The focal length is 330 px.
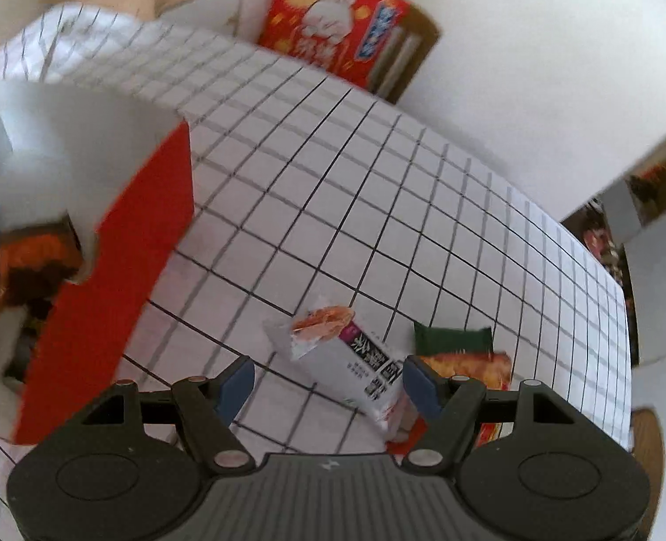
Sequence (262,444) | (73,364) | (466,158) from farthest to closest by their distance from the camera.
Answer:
(466,158), (262,444), (73,364)

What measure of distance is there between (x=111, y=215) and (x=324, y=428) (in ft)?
0.650

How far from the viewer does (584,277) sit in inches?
16.08

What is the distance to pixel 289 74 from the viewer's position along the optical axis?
38.2cm

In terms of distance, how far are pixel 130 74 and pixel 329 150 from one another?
29.1 cm

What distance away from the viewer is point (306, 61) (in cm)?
77.3

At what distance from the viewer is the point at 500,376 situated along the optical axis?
220 mm

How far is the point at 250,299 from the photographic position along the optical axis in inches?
9.76

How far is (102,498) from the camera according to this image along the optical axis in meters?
0.038

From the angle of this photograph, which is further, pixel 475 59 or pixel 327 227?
pixel 475 59

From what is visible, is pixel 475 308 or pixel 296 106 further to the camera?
pixel 296 106

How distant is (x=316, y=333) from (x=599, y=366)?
42.8cm

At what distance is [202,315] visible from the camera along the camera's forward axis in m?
0.231

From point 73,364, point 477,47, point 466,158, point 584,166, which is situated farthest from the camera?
point 584,166

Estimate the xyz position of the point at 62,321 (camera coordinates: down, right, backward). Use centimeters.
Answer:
(2.2, -12.6, -11.4)

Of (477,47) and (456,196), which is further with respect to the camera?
(477,47)

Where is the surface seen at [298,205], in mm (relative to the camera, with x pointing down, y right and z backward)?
(-59, -31, -297)

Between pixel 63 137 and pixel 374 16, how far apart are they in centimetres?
79.7

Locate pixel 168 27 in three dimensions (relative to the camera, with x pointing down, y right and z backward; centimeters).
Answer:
(-38.9, -25.7, -36.7)

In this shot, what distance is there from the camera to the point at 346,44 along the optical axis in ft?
2.390

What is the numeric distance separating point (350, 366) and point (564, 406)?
16.1 cm

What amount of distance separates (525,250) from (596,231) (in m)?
2.300

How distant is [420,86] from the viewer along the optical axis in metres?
0.906
